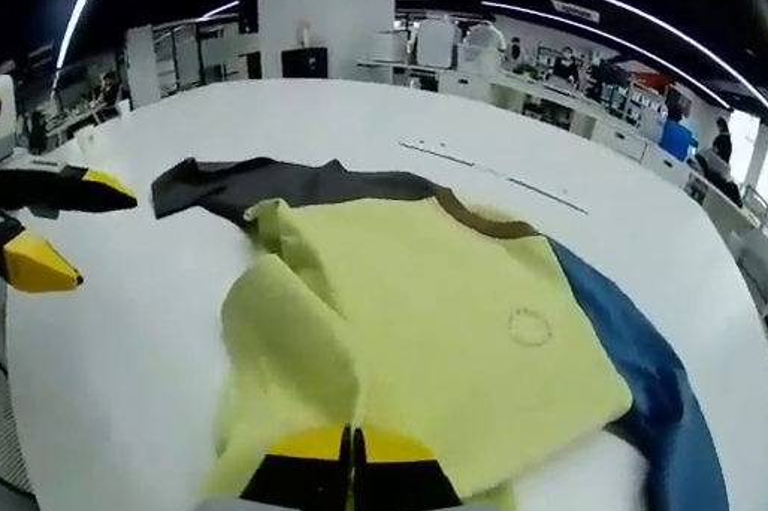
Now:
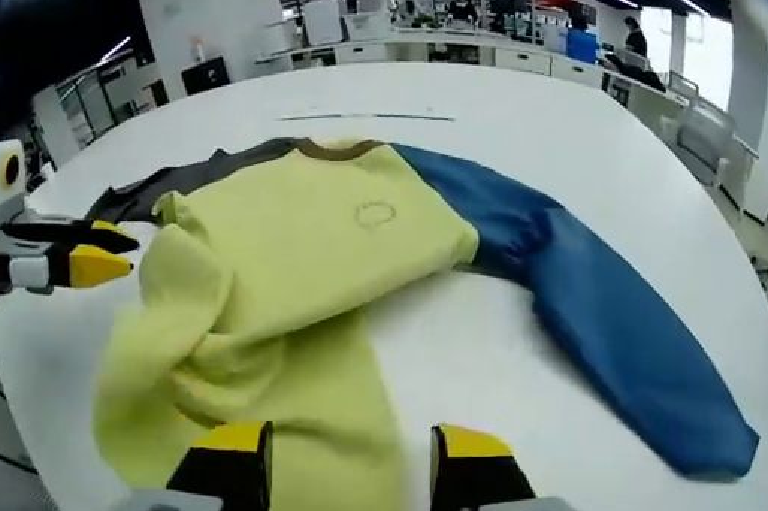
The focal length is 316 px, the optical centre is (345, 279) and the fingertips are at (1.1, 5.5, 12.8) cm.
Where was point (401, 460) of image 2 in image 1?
out of view
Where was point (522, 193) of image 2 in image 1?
[653, 340]
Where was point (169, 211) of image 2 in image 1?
[269, 224]
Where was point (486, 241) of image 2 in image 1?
[634, 405]
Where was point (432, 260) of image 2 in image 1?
[592, 421]
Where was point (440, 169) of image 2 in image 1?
[589, 286]
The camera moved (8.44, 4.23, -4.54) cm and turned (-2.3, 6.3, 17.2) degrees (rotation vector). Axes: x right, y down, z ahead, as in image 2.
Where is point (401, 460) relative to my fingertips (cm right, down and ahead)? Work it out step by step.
Match in image 1: out of view, so can't triangulate
Depth: about 12.1 cm
Right of the camera: about 2.5 cm
Down from the camera: about 7.9 cm
From the fingertips = (right, down, depth) - fingertips = (2.5, 7.9, 12.1) - (1.1, 5.5, 12.8) = (1.4, 2.4, -0.7) cm
If I closed now, would that point be between the fingertips? no
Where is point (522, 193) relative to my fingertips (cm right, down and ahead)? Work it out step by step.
Match in image 1: (653, 340)
Lens distortion: too large to triangulate
Depth: about 23.1 cm
Right of the camera: about 15.0 cm
Down from the camera: about -7.3 cm
From the fingertips = (right, down, depth) - fingertips = (15.0, -7.3, 23.1) - (1.1, 5.5, 12.8) = (13.9, -12.8, 10.3) cm
If I closed now, would that point be between the fingertips? no
